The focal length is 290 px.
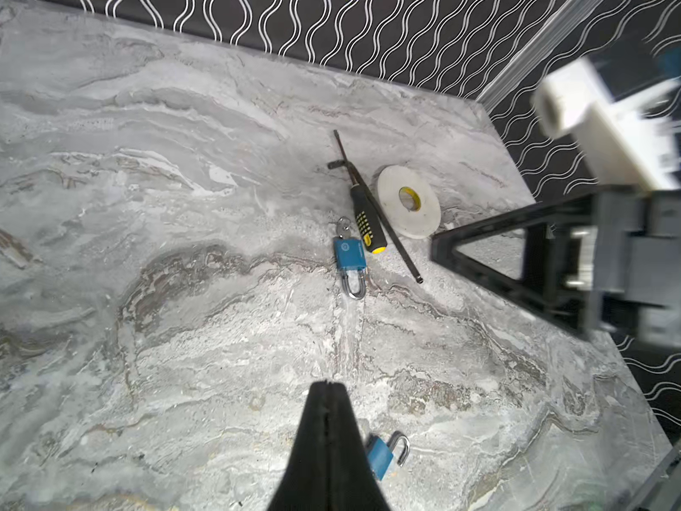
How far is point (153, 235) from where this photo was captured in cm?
27.7

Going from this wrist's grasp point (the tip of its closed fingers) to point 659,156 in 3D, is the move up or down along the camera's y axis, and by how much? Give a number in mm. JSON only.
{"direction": "up", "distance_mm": 92}

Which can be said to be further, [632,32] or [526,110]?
[526,110]

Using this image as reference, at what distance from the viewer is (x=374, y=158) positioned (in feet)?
1.514

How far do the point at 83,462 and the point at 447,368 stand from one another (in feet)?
1.170

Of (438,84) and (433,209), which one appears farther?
(438,84)

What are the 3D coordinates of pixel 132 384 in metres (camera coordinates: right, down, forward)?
(-0.169, 0.097, 0.232)

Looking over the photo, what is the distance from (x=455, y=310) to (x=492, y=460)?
0.163 m

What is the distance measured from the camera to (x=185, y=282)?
275 millimetres

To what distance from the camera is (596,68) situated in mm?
153

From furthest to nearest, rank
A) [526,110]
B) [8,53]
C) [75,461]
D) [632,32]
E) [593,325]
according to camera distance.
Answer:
[526,110] → [632,32] → [8,53] → [75,461] → [593,325]

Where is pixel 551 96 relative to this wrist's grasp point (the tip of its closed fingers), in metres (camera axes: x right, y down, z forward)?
(0.128, -0.134, 0.071)

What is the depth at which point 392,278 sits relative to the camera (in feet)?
1.263

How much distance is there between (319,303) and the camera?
1.072 ft

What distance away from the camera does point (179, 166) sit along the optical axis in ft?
1.031

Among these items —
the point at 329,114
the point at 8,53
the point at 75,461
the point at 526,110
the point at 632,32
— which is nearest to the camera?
the point at 75,461

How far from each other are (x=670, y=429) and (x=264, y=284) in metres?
0.727

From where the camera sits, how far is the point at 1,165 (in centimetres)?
24.2

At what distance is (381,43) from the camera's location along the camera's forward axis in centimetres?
53.1

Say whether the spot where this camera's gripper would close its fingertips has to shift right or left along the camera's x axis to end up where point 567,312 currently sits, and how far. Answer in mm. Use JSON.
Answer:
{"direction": "right", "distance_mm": 113}

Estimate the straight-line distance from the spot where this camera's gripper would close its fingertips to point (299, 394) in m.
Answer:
0.207

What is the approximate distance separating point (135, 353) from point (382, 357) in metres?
0.243

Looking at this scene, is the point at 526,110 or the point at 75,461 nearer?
the point at 75,461

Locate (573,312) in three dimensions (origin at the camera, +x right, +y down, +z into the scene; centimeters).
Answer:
(11.1, 2.5, 14.2)

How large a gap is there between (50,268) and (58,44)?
0.260m

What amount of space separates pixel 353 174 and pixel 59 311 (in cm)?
35.0

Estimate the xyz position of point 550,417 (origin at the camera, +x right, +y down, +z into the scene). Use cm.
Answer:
(28.6, 20.5, 41.1)
